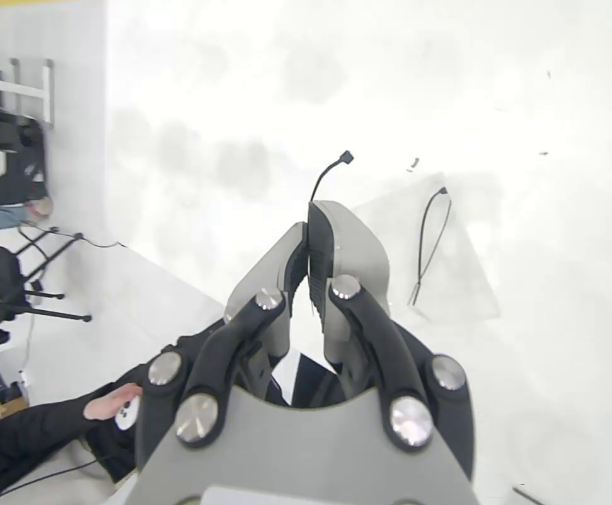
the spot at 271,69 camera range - 25 cm
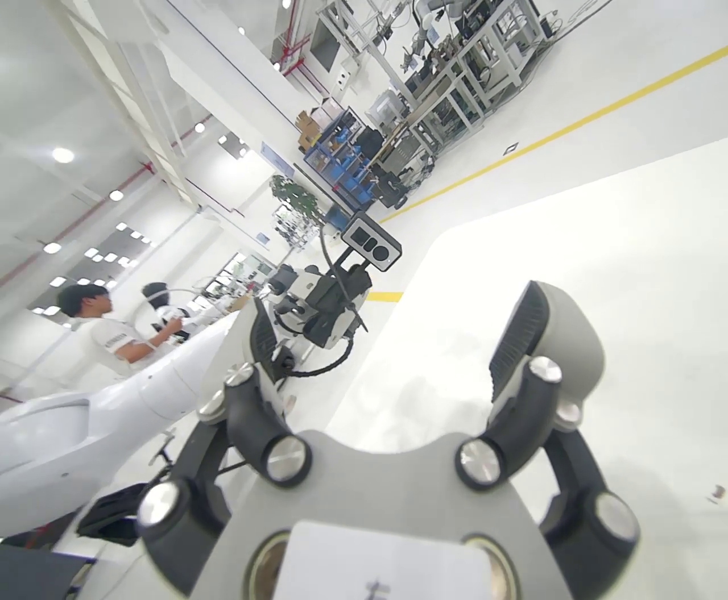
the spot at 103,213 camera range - 531 cm
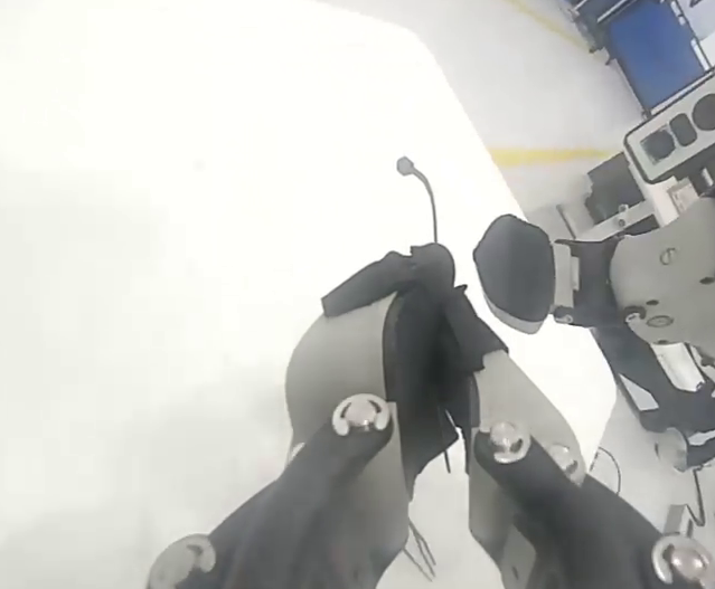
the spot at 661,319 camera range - 21 cm
